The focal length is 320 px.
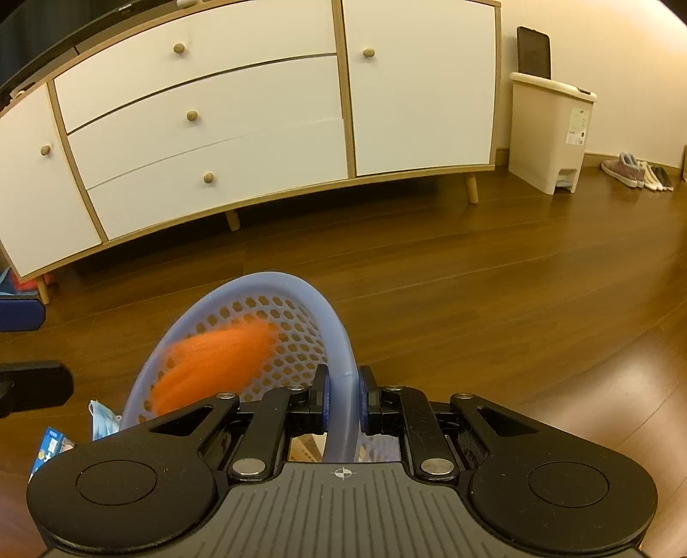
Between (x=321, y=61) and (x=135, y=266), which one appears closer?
(x=321, y=61)

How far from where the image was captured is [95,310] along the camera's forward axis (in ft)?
1.92

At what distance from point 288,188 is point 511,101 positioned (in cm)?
82.8

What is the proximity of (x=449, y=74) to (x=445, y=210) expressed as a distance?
35.3cm

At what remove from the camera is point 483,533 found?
0.03 metres

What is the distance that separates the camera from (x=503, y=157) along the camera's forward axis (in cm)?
93.6

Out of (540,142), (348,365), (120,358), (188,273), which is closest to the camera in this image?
(348,365)

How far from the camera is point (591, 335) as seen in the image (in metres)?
0.42

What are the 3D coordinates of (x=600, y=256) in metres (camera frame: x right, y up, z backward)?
(0.667, 0.092, -0.574)

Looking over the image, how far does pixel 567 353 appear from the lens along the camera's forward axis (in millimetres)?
406

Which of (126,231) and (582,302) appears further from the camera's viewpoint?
(126,231)

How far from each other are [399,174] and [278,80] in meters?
0.34

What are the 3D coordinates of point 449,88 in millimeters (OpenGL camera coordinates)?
(246, 450, -543)

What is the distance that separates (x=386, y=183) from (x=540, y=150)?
0.53 m

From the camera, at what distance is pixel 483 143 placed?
64.2cm

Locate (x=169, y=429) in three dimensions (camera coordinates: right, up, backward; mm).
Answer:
(-43, -34, -65)

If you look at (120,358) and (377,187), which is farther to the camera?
(377,187)

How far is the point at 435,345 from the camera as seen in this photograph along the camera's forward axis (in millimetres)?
455

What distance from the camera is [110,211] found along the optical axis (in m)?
0.57

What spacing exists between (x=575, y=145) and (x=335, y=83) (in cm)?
78.8

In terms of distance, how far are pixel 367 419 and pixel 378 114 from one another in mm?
638

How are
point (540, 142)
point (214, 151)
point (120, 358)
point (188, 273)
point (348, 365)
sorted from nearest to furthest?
point (348, 365) → point (120, 358) → point (214, 151) → point (188, 273) → point (540, 142)

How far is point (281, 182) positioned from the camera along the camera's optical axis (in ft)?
2.08
